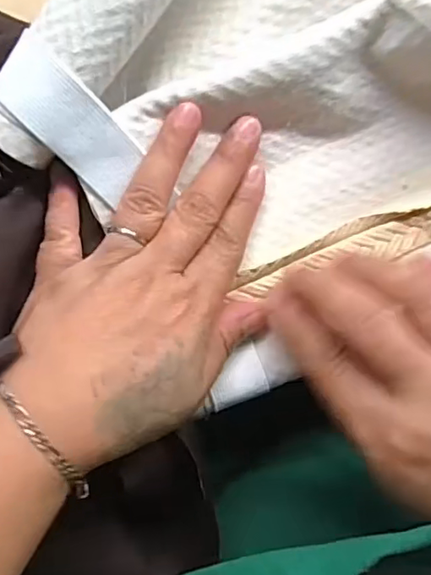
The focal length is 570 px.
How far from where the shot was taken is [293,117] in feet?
0.80

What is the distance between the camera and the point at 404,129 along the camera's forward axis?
0.26 m

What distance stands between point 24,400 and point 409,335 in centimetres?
13.3

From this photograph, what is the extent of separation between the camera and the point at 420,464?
200 mm

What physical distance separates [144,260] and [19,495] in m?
0.10

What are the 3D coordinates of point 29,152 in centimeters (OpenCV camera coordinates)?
(-7.2, -5.1, 21.4)

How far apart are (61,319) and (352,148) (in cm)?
14.5

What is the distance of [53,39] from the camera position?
20.3 cm

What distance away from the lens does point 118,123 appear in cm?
22.2

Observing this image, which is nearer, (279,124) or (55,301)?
(55,301)

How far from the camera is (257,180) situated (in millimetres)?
246

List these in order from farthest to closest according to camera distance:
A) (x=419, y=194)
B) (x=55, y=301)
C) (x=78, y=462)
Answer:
(x=419, y=194) → (x=55, y=301) → (x=78, y=462)

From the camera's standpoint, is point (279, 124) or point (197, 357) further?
point (279, 124)

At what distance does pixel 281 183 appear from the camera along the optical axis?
25.5 centimetres

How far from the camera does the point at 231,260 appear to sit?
0.770 feet

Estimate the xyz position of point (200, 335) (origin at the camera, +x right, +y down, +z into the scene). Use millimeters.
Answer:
(-6, 19, 217)

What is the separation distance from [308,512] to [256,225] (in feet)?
0.46

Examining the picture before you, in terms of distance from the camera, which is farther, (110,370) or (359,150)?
(359,150)

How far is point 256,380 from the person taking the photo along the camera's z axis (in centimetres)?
24.9

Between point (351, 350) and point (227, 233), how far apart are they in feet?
0.22

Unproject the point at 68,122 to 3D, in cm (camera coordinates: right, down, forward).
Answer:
(-5.6, -6.2, 21.3)

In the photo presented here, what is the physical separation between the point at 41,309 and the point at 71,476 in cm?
6.3

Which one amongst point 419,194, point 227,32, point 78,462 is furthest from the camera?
point 419,194
